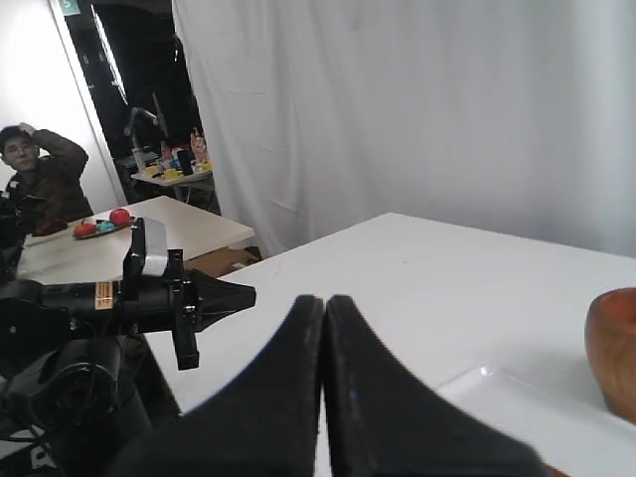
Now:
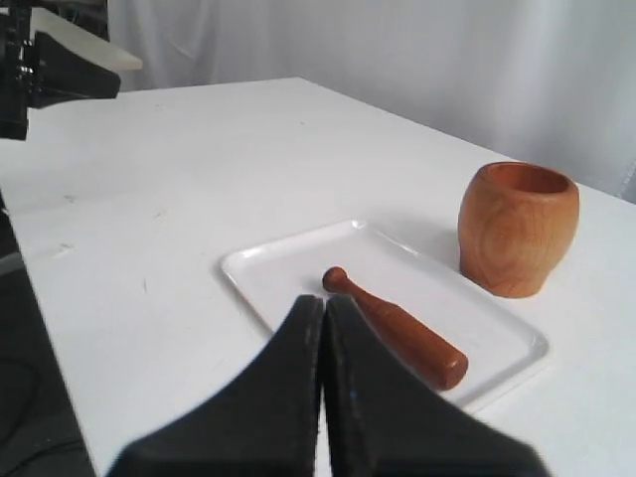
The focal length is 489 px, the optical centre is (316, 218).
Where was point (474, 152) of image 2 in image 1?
[588, 260]
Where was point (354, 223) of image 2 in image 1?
[483, 370]
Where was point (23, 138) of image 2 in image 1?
[197, 365]
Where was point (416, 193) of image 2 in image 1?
[537, 319]
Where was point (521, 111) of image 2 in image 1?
[623, 205]
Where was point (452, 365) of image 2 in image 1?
out of view
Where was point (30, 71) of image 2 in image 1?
[193, 307]
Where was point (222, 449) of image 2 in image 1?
on the gripper
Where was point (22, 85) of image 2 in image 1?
[188, 320]
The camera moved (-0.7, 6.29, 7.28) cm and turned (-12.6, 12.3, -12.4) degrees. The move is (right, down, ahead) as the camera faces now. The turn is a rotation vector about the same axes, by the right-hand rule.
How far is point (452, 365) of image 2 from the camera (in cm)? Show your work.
In image 1: out of view, so can't triangulate
Depth: about 34.3 cm
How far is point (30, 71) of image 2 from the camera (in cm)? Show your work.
In image 1: (193, 307)
Lens distortion: small
With the camera's turn undone = (193, 307) rotated by (12.6, -12.3, 12.4) degrees = (69, 159)
Parallax in y = 159 - 71 = 88 px
Pixels from centre = 159 - 218 = -59 px
Depth = (focal length * move down - pixels from centre * move ahead) / parallax = (489 * 6.29 - (-59) * 7.28) / 88 = (3075.81 - (-429.52)) / 88 = 3505.33 / 88 = 39.8 cm
